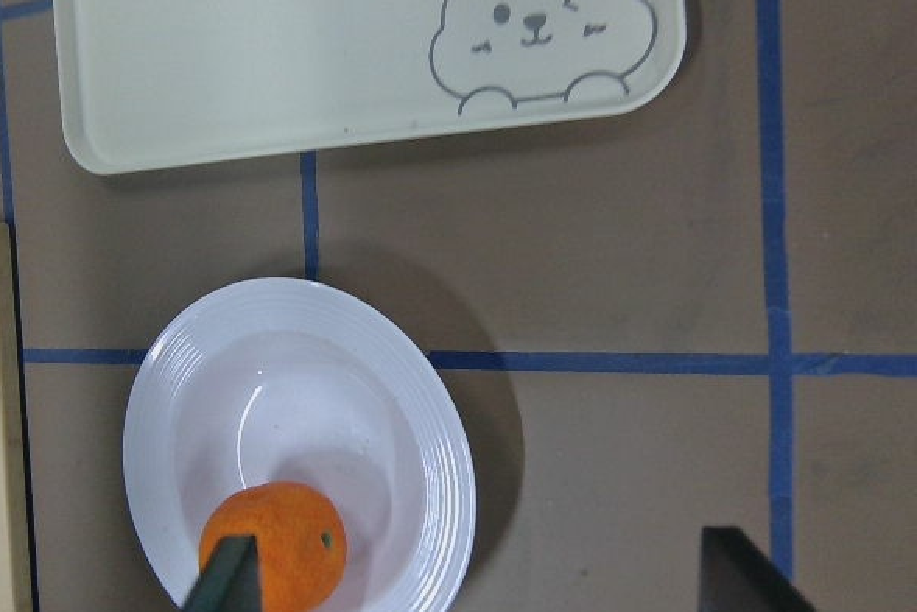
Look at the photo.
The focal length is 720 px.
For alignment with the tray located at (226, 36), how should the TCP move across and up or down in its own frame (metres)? Aligning the claw with the tray located at (226, 36) in the end effector's frame takes 0.130 m to the left and 0.176 m up.
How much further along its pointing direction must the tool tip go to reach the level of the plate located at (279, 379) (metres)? 0.261 m more.
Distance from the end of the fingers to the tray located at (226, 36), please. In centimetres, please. 36.5 cm in a straight line.
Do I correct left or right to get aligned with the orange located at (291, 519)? Left, I think.
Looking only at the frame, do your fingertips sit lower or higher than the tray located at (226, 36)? The fingertips are lower in the frame.
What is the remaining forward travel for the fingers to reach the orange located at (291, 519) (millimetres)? 205 mm more.
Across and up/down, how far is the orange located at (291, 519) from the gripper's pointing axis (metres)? It's 0.080 m to the left and 0.086 m down.
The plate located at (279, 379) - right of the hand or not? Nope
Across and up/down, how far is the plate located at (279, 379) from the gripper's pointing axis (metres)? The alignment correction needed for the plate located at (279, 379) in the gripper's frame is 0.096 m to the left and 0.025 m down.
